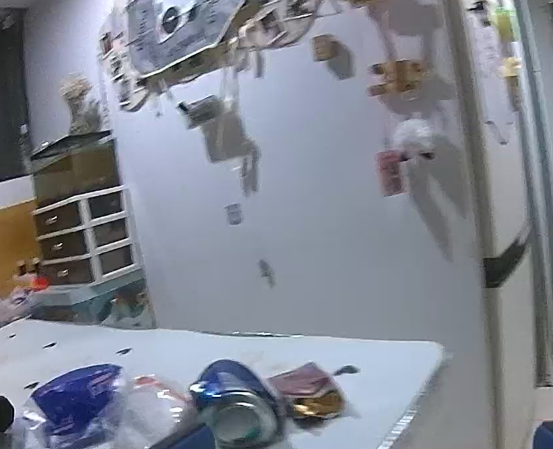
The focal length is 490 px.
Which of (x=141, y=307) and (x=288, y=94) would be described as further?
(x=141, y=307)

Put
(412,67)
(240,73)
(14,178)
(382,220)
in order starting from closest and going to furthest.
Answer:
(412,67)
(382,220)
(240,73)
(14,178)

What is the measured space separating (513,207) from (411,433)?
0.965 meters

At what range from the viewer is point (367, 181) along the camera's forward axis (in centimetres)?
113.1

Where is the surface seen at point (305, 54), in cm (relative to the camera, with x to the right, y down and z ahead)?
(5.6, -41.9, 116.3)

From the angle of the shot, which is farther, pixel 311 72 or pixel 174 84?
pixel 174 84

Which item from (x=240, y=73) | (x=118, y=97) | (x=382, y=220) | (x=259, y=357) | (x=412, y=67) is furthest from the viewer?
(x=118, y=97)

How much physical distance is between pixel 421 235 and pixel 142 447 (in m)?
0.831

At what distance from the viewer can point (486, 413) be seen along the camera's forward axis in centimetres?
105.4

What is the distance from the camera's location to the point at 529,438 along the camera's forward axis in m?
1.351

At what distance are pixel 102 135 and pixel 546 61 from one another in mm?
2242

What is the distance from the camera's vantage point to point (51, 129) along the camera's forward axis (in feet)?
6.203

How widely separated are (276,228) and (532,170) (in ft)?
2.940

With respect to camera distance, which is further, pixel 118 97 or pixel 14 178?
pixel 14 178

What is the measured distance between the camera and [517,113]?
130.8cm

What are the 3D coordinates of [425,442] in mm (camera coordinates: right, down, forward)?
(141, 213, 431)

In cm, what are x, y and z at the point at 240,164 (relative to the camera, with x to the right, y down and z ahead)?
(-10.0, -16.6, 134.4)

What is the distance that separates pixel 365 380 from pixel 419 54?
30.41 inches

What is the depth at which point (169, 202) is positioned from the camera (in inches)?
60.63

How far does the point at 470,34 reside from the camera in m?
0.978

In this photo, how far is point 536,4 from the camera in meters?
2.287

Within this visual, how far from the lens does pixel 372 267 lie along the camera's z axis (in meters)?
1.167

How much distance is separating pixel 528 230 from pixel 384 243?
0.572 metres
